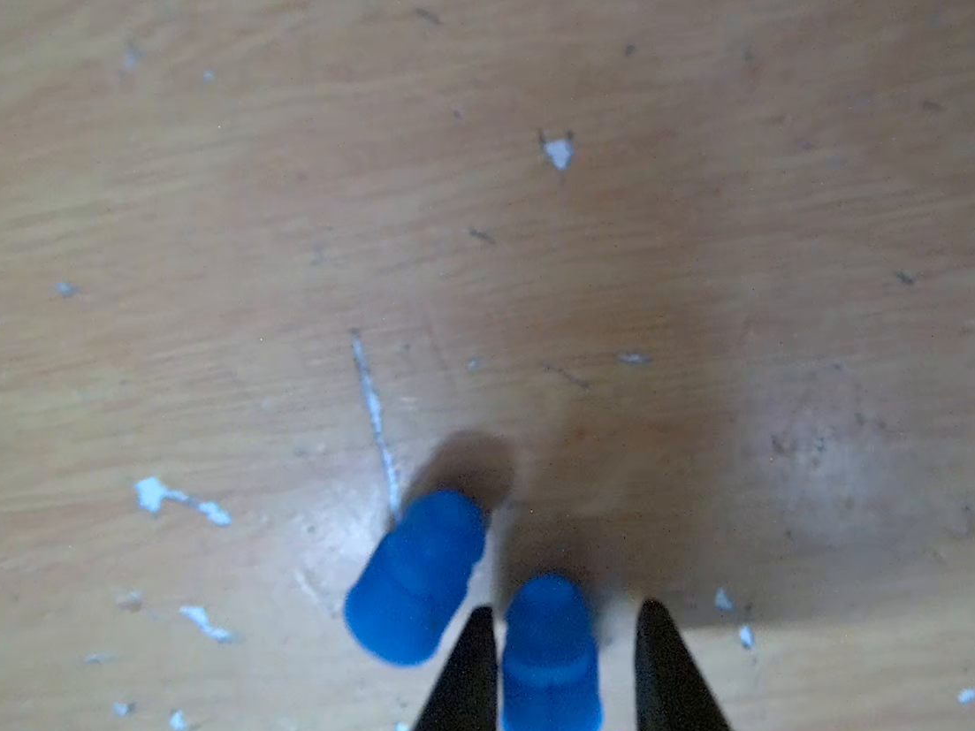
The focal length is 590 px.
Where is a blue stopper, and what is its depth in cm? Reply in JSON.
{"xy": [410, 589], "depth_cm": 7.8}
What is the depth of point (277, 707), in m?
0.108
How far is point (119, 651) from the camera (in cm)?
10.8
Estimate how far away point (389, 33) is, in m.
0.077
